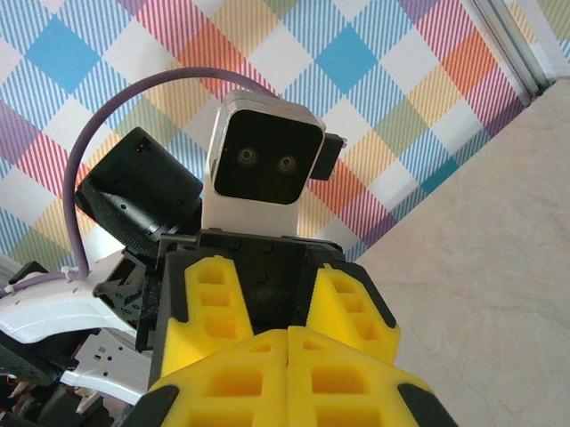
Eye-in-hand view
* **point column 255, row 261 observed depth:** 164 millimetres.
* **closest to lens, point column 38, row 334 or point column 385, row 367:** Point column 385, row 367.
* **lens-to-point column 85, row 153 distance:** 643 millimetres.
